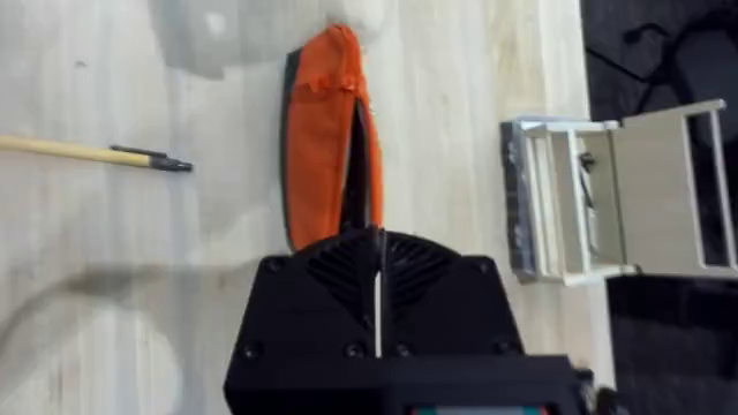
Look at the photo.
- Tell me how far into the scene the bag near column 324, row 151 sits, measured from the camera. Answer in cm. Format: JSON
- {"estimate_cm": 36.3}
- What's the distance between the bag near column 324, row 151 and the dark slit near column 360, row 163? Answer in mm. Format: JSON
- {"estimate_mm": 33}
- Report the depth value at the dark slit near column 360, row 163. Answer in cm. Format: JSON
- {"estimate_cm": 36.1}
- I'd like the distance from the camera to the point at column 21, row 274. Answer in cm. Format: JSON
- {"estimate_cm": 32.9}
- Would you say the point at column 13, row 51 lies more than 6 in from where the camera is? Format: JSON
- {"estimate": true}
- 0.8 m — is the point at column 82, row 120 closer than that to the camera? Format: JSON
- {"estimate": true}
